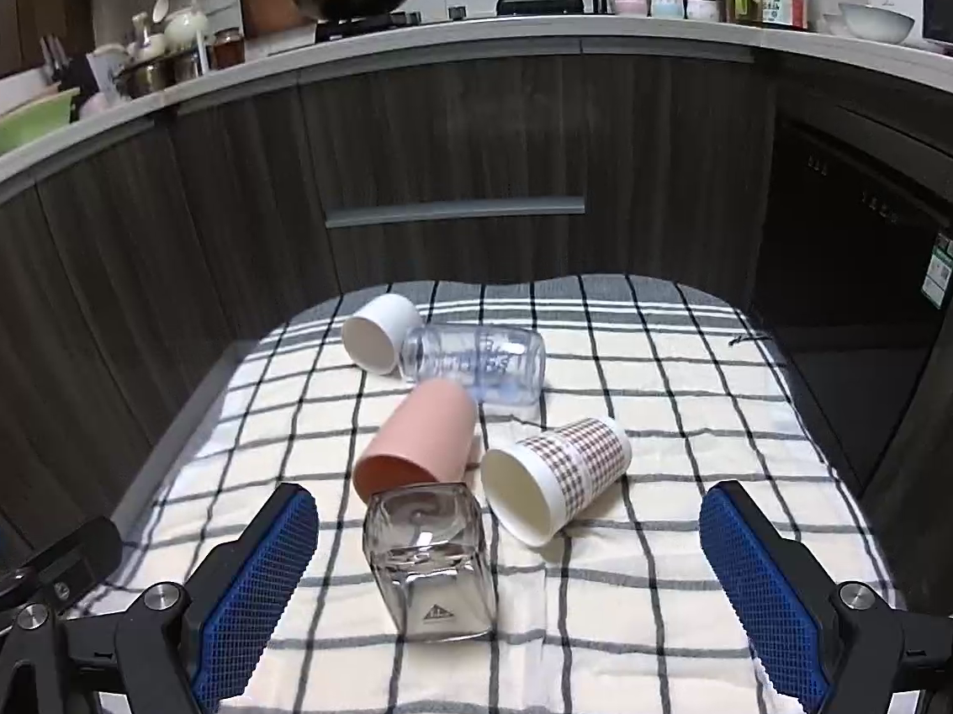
1. Flicking between left and right images of a stereo camera here, which would appear to jump more: the plaid paper cup near column 556, row 475 or the white cup near column 379, row 334?
a) the white cup
b) the plaid paper cup
b)
2. Which would a lidar pulse from the camera bounce back from later: the white cup near column 379, row 334 or the plaid paper cup near column 556, row 475?
a) the plaid paper cup
b) the white cup
b)
3. Looking from the camera, where would a wedge on the white cup near column 379, row 334 stop it from drifting sideways into the plaid paper cup near column 556, row 475, right or left?
a) right
b) left
a)
4. Suppose a pointer is wrongly resting on the plaid paper cup near column 556, row 475 instead of the white cup near column 379, row 334. To fix it, should it slide right or left in the picture?
a) right
b) left
b)
